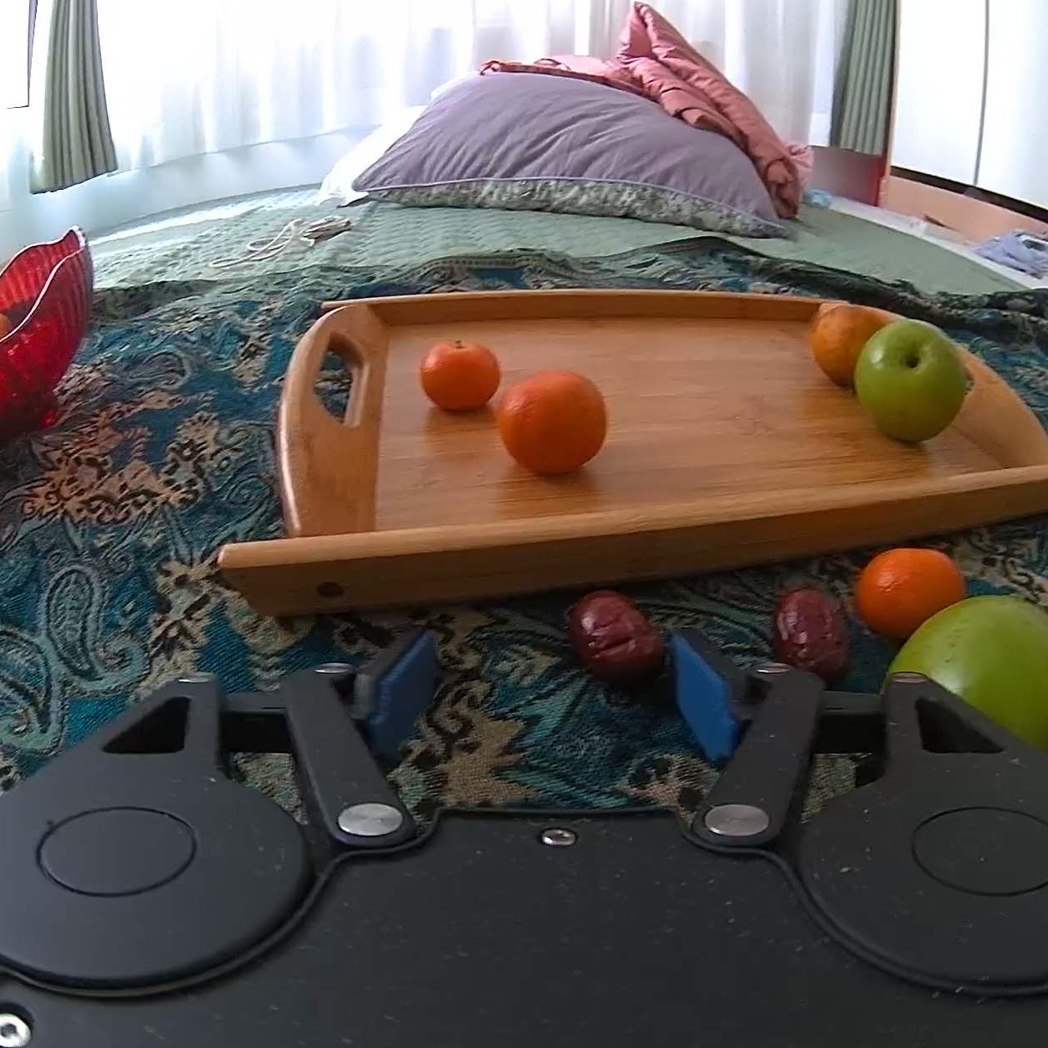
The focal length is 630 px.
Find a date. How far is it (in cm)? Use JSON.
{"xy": [614, 636], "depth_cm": 15.6}
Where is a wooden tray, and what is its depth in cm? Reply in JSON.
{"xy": [728, 537], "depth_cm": 18.7}
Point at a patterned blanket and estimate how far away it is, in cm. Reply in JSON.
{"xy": [100, 546], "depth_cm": 19.3}
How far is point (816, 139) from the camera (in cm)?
151.6
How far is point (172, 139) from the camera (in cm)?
122.0
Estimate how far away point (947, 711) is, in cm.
7.8
